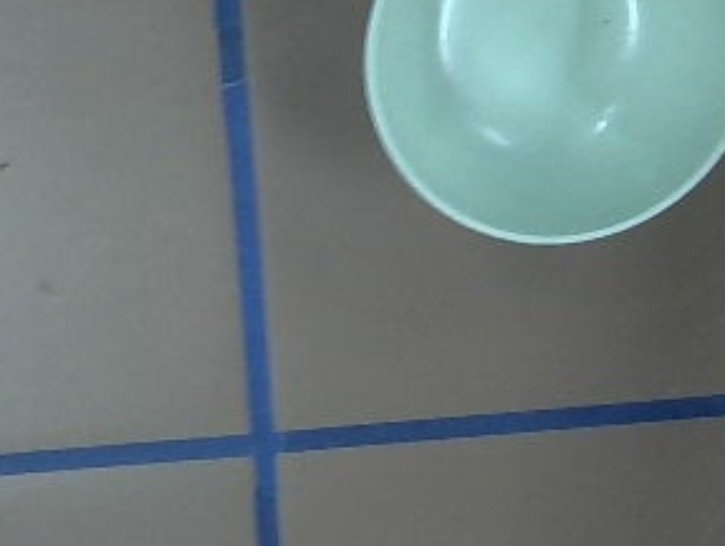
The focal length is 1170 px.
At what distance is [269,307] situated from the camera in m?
0.481

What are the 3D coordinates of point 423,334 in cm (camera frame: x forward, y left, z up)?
(49.0, -2.5, -2.5)

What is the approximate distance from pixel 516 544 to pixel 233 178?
0.206 m

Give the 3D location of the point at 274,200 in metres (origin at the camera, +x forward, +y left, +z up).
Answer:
(0.465, 0.035, 0.029)

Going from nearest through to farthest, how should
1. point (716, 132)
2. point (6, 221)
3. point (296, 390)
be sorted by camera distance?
point (716, 132), point (6, 221), point (296, 390)

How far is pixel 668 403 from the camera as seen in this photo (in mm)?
508

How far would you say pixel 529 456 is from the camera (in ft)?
1.682

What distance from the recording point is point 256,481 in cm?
50.8

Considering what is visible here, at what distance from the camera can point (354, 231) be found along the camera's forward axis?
0.472 metres

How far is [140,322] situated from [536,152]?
17.3cm

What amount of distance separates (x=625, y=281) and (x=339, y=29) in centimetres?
15.7

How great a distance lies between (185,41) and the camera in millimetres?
440

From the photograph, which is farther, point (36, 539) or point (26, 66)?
point (36, 539)

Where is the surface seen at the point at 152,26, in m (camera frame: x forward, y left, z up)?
(0.437, 0.080, 0.093)

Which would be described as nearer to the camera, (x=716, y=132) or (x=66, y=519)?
(x=716, y=132)

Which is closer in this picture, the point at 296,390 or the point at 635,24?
the point at 635,24

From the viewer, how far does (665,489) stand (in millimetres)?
522

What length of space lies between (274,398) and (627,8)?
0.693 feet

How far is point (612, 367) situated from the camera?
1.643 feet

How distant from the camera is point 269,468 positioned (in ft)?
1.663

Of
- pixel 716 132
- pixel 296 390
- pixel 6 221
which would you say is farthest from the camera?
pixel 296 390

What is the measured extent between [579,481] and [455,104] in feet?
0.588
